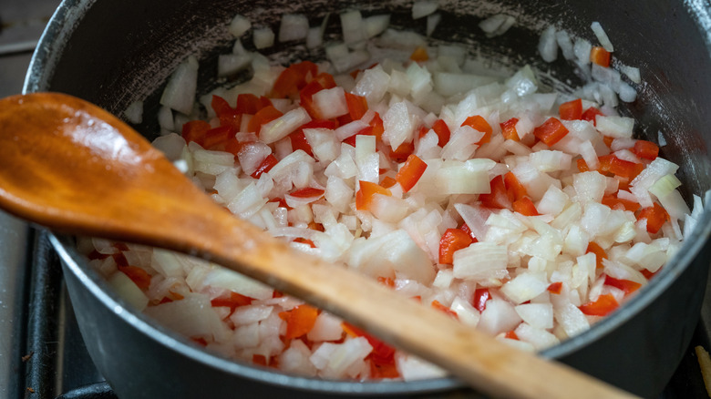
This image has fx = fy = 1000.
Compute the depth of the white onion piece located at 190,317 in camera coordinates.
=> 0.274m
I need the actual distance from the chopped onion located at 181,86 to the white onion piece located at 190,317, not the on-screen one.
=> 0.098m
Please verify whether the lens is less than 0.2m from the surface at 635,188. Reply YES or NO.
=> NO
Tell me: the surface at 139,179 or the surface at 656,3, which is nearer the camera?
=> The surface at 139,179
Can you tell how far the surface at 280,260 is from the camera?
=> 0.234m
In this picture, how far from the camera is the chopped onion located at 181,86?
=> 0.340m
